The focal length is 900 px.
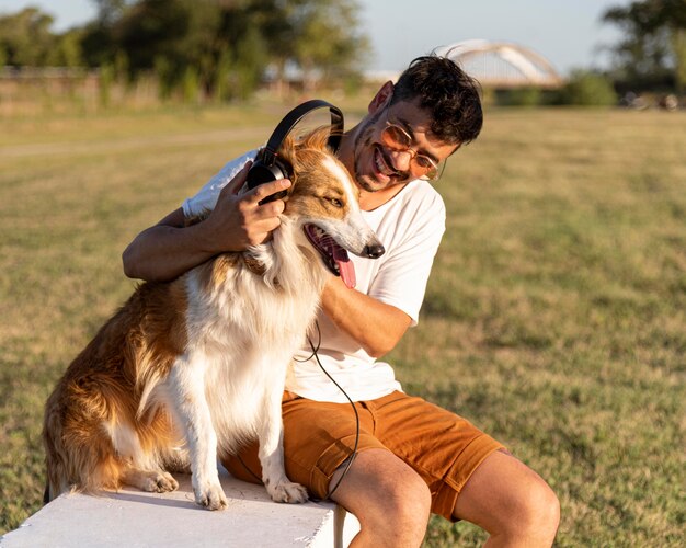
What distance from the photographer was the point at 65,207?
14164mm

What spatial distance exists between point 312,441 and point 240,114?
38.4 metres

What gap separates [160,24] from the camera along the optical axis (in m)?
55.7

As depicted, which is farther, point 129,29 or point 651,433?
point 129,29

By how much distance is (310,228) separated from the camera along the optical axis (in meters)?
2.88

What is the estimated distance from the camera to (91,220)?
515 inches

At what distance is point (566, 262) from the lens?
10758 millimetres

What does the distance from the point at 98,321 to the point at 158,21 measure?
51157mm

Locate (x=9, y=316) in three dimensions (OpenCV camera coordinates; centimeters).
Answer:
(-294, 37, 797)

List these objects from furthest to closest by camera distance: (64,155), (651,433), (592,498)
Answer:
(64,155) > (651,433) > (592,498)

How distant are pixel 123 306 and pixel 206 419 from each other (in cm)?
56

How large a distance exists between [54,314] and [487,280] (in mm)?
4569

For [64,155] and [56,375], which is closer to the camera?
[56,375]

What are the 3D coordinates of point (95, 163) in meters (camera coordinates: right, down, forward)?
(-5.57, -2.48, 20.38)

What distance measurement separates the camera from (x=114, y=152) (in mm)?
23609

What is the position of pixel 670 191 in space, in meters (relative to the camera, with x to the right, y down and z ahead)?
(5.58, -1.41, 15.42)

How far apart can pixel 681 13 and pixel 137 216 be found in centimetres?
2592

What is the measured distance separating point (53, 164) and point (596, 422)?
54.6 feet

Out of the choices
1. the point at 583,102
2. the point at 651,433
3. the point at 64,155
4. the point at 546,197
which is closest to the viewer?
the point at 651,433

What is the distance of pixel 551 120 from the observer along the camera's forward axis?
33.5 m

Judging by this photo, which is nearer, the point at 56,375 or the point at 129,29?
the point at 56,375

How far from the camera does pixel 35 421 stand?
220 inches

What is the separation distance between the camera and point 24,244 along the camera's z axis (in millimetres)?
11047
